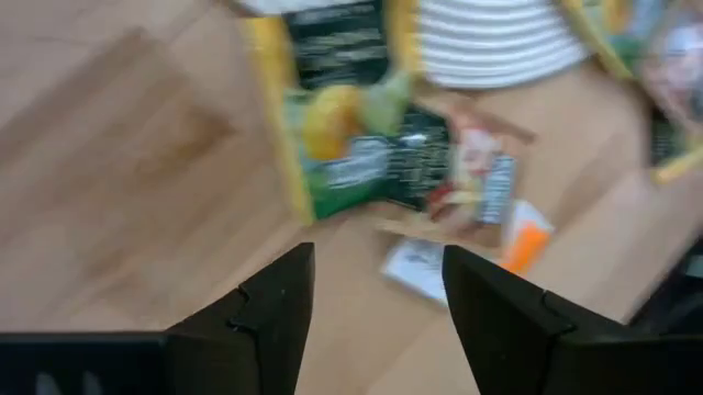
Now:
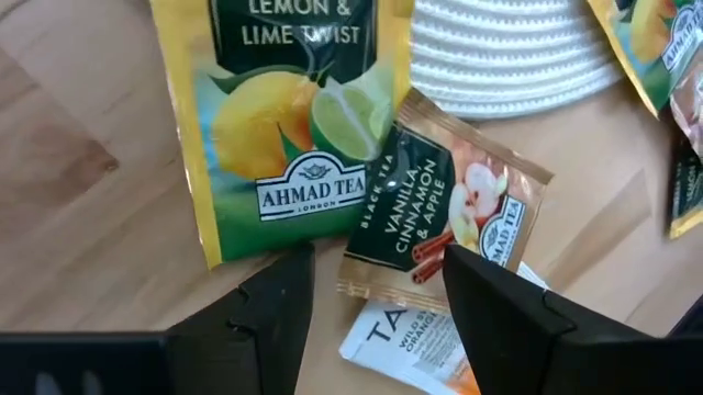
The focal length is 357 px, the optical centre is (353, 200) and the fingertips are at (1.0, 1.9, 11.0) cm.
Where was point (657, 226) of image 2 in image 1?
[641, 172]
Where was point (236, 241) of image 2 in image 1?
[325, 205]
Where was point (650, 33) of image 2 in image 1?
[613, 15]
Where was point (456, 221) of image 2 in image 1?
[461, 173]
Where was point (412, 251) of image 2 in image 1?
[430, 196]
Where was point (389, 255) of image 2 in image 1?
[415, 199]
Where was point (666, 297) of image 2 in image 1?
[658, 237]
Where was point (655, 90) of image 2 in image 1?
[624, 60]
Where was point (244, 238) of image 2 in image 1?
[330, 202]
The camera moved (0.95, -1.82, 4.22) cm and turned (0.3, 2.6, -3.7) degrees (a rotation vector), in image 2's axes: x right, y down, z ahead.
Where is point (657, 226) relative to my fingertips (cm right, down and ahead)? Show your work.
Match in image 1: (641, 172)
Lens distortion: small
Corrected for the turn = (641, 172) rotated by (-0.3, -2.6, 3.7) degrees = (616, 192)
Parallax in x = 616 − 657 = -41 px
Pixels from centre = 616 − 353 = 263 px
Depth = (focal length × move right − pixels from centre × move ahead) / parallax = (357 × 0.95 − 263 × 4.22) / (-41) = (339.15 − 1109.86) / (-41) = -770.71 / (-41) = 18.8 cm
Right of the camera ≈ 16.2 cm
Down from the camera ≈ 1.4 cm
From the fingertips = (right, down, depth) − fingertips = (16.2, 1.4, 18.8) − (1.0, 1.9, 11.0) = (15.2, -0.5, 7.8) cm
Between the fingers? no
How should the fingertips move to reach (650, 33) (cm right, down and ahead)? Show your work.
Match in image 1: (613, 15)
Lens distortion: small
Corrected for the turn = (613, 15) rotated by (-0.3, -2.6, 3.7) degrees = (599, 39)
Parallax in x = 599 − 650 = -51 px
Pixels from centre = 599 − 353 = 246 px
Depth = (focal length × move right − pixels from centre × move ahead) / parallax = (357 × 0.95 − 246 × 4.22) / (-51) = (339.15 − 1038.12) / (-51) = -698.97 / (-51) = 13.7 cm
Right of the camera = (x − centre x) × depth / focal length = (650 − 353) × 13.7 / 357 = 11.4 cm
Down from the camera = (y − centre y) × depth / focal length = (33 − 200) × 13.7 / 357 = -6.4 cm
From the fingertips = (right, down, depth) − fingertips = (11.4, -6.4, 13.7) − (1.0, 1.9, 11.0) = (10.4, -8.3, 2.7) cm
Between the fingers? no
